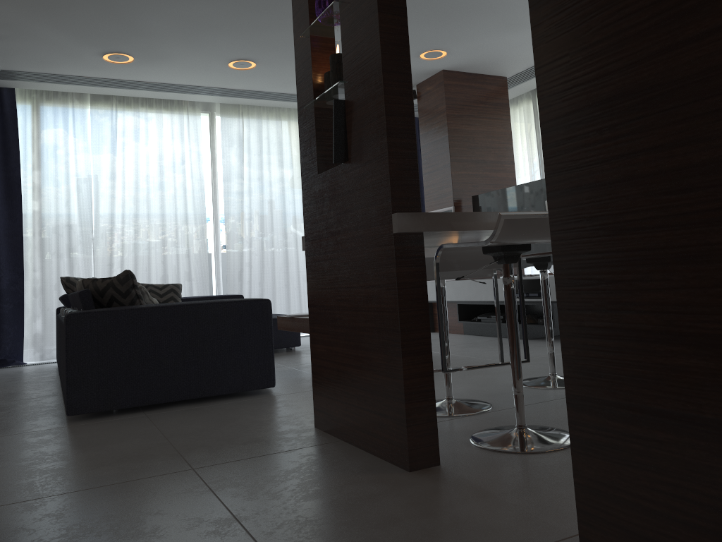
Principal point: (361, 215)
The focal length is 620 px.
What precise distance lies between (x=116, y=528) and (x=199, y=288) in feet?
16.7

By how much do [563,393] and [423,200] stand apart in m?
5.01

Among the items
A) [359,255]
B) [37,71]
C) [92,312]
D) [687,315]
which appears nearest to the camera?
[687,315]

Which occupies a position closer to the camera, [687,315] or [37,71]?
[687,315]

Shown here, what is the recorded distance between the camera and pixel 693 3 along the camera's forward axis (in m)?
1.01

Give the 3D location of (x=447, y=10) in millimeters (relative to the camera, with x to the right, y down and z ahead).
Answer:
(654, -1552, 4716)

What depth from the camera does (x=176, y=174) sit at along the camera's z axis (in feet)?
21.4

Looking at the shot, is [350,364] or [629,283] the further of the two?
[350,364]

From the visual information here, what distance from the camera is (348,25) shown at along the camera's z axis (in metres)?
2.15

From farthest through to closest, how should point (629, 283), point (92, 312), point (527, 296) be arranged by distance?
1. point (527, 296)
2. point (92, 312)
3. point (629, 283)

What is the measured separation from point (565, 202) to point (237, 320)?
7.62 feet

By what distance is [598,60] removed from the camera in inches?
46.7

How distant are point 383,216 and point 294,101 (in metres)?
5.09

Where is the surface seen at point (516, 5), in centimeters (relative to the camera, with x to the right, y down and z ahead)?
(118, -159, 471)

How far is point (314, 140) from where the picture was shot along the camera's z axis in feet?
7.97

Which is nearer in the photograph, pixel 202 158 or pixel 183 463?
pixel 183 463

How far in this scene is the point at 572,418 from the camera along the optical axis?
49.3 inches

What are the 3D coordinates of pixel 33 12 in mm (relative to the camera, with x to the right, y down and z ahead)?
(-2273, -1408, 4322)

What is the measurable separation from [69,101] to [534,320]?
15.8ft

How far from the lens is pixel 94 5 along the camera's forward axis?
169 inches

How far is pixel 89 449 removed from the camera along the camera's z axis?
233cm

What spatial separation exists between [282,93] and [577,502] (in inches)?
225

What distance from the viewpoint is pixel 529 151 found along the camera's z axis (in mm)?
7109
